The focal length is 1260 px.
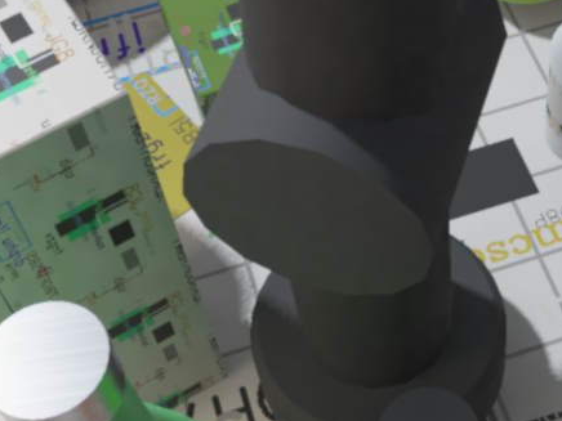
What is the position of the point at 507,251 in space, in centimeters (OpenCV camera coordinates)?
(10.2, 1.9, 56.4)

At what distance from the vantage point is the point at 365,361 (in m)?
0.478

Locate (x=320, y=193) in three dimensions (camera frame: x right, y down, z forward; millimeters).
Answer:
(11, -5, 361)

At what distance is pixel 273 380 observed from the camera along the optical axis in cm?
50.5

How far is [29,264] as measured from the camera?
42.1 centimetres

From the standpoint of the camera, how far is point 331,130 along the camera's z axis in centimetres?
34.7

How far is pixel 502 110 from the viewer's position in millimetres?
608

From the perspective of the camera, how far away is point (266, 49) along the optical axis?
0.342 m

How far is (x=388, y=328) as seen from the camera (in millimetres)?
458

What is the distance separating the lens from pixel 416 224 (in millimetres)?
357

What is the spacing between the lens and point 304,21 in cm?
32.0

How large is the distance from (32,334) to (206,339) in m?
0.215

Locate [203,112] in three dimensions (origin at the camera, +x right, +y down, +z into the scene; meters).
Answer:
(-0.038, -0.047, 0.613)
